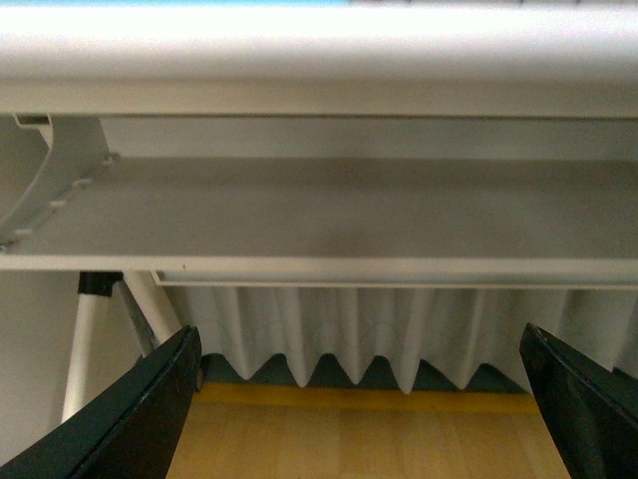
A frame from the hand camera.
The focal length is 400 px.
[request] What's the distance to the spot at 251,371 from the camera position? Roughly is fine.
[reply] 80 cm
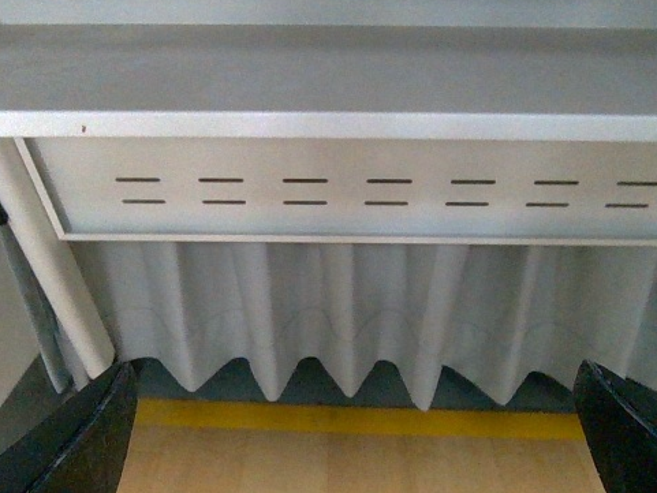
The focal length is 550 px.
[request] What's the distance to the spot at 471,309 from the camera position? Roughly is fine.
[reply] 76 cm
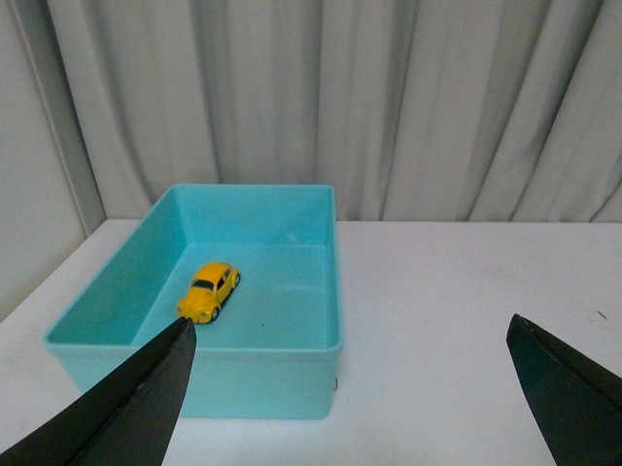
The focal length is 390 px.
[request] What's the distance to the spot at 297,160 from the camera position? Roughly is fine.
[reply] 61 cm
